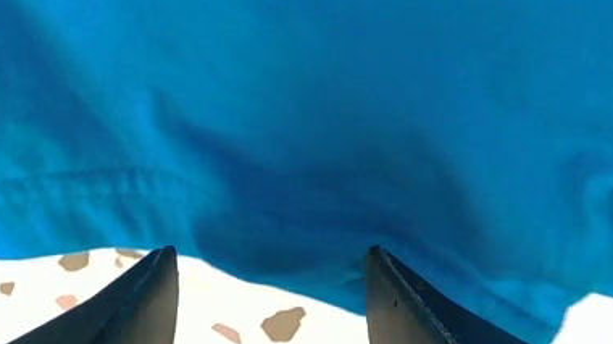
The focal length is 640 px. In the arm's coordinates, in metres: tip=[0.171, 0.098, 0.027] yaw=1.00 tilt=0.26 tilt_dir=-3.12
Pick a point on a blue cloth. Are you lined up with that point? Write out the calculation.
Blue cloth: pixel (279, 2)
Going straight down, the gripper lands at: (273, 250)
Gap right in the picture ≈ 0.001 m
Gap up in the picture ≈ 0.060 m
Picture right, in the arm's axes = (cos(yaw), sin(yaw)) = (cos(1.00), sin(1.00)) = (0.540, 0.841)
Picture up, in the arm's axes = (-sin(yaw), cos(yaw)) = (-0.841, 0.540)
Move = gap right * picture right + gap up * picture up = 0.001 * (0.540, 0.841) + 0.060 * (-0.841, 0.540) = (-0.050, 0.033) m
Target = tip + move = (0.171, 0.098) + (-0.050, 0.033) = (0.121, 0.131) m
Distance to move = sqrt((-0.050)^2 + 0.033^2) = 0.060 m
Lined up (within 0.02 m)? 0.060 >= 0.02, so no
